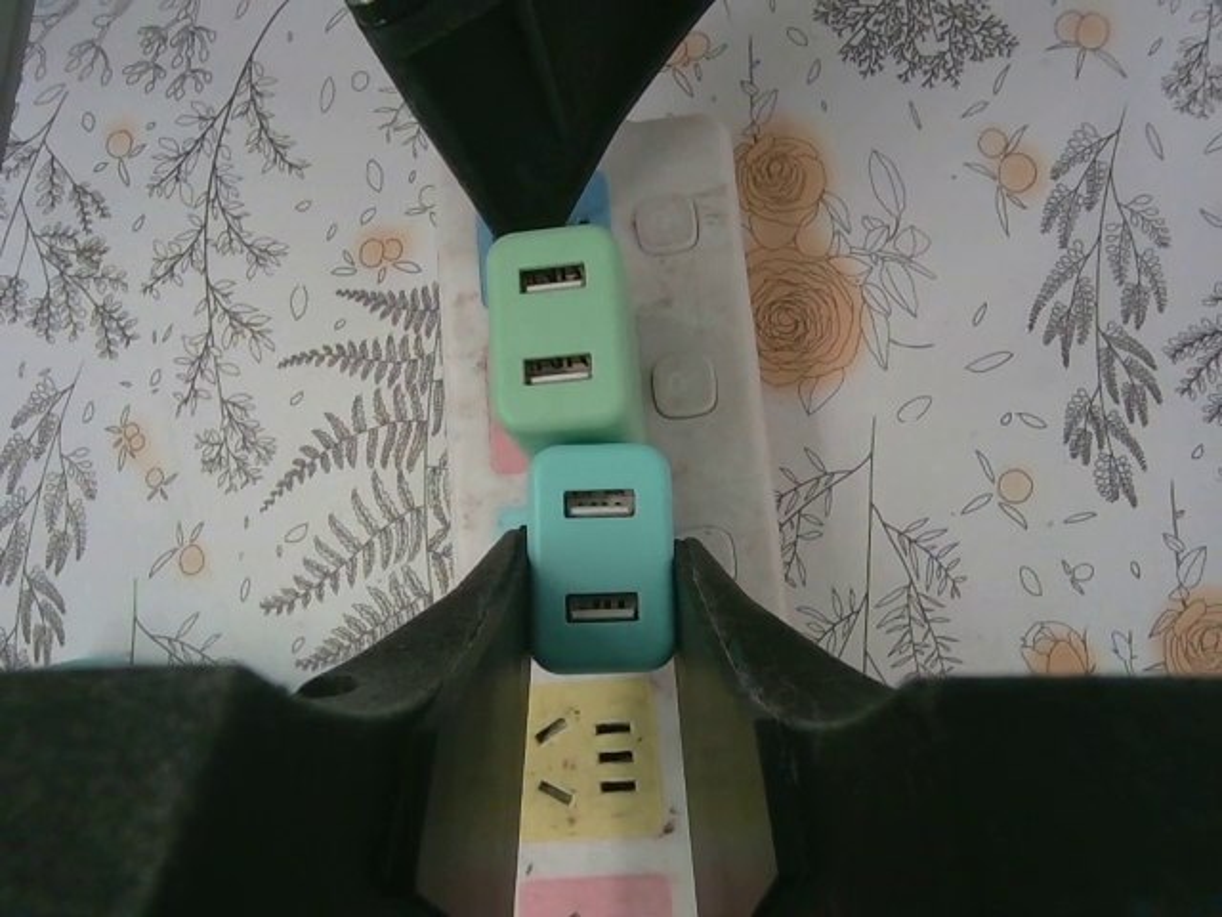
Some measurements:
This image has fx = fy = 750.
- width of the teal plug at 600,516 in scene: 1 in
